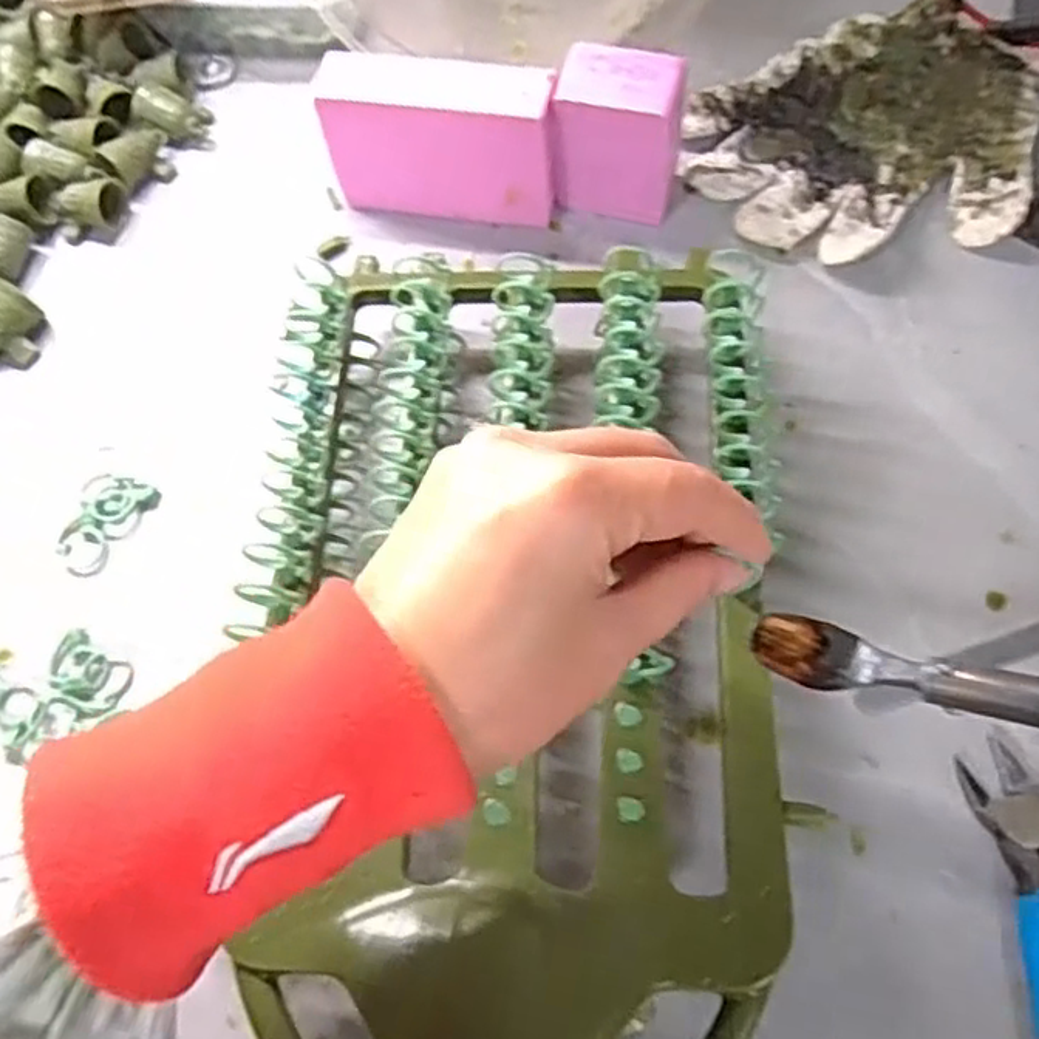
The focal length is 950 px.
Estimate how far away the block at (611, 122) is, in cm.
44.4
